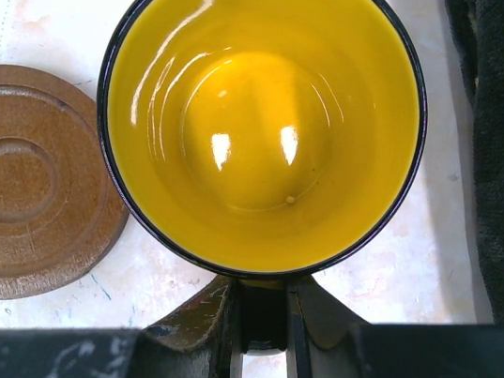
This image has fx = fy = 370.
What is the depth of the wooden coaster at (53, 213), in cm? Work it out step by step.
True size ≈ 10.1 cm
Edge pixels: (52, 75), (52, 289)
Apparent size = 289 − 75 = 214 px
Depth = focal length × true size / apparent size = 370 × 10.1 / 214 = 17.5 cm
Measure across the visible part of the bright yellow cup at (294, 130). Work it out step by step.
True size ≈ 8.9 cm
Edge pixels: (99, 130), (425, 130)
Apparent size = 425 − 99 = 326 px
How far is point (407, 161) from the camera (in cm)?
10.3
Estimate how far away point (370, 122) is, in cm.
11.9
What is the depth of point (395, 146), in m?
0.109
